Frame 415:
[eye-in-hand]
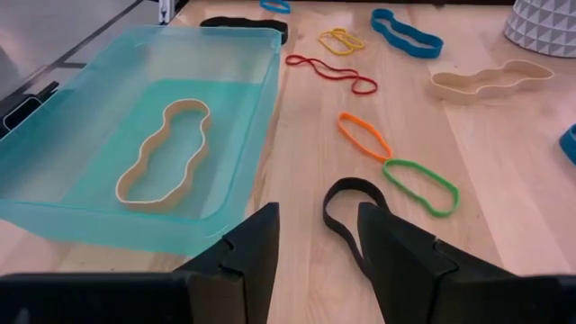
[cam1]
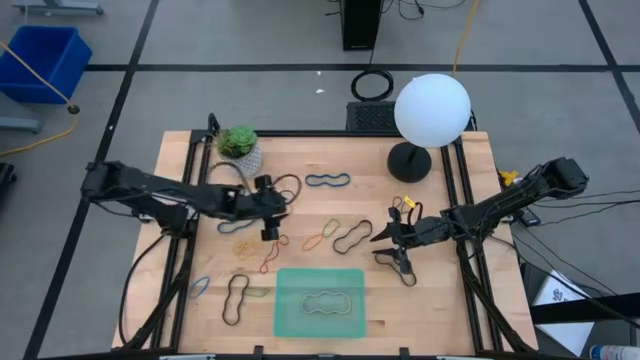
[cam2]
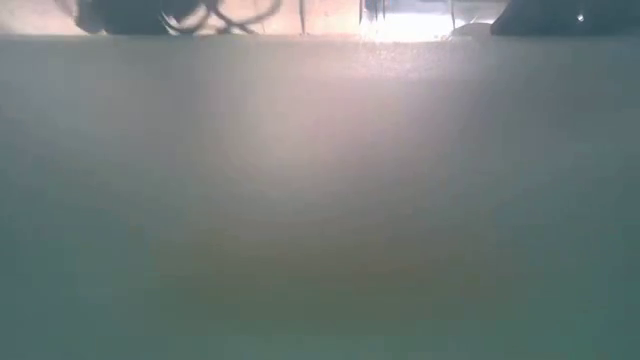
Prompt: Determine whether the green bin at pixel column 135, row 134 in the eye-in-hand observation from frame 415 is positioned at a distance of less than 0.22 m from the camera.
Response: No.

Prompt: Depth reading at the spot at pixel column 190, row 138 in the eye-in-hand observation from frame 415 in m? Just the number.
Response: 0.306

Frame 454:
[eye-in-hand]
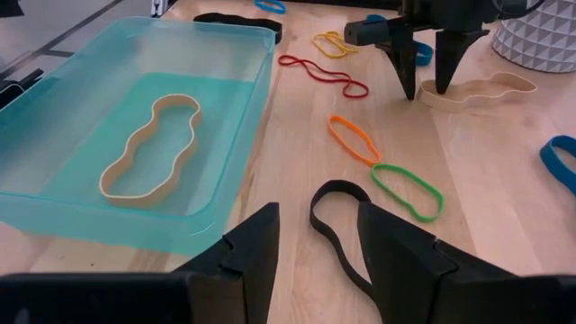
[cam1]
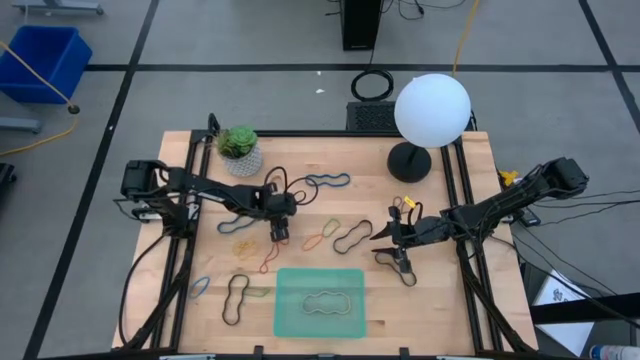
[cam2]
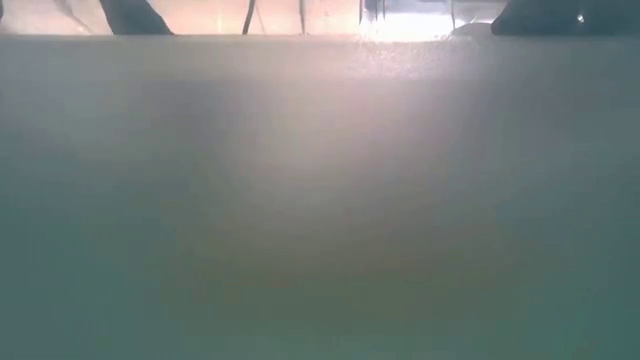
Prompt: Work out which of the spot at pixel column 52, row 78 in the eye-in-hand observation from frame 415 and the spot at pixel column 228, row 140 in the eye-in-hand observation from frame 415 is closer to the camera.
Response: spot at pixel column 228, row 140 in the eye-in-hand observation from frame 415

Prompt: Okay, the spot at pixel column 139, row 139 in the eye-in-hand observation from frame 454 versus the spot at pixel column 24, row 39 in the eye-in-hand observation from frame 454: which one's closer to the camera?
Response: spot at pixel column 139, row 139 in the eye-in-hand observation from frame 454

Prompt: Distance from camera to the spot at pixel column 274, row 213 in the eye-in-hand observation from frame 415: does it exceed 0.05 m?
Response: Yes.

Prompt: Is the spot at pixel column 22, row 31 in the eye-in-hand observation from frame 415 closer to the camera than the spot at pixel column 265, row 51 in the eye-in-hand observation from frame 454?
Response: No.

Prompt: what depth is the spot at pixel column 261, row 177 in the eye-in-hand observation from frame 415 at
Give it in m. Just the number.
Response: 0.272

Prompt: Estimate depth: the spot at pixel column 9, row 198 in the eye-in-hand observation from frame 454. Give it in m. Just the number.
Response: 0.175

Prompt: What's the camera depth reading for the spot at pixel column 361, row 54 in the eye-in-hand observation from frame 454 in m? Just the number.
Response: 0.432

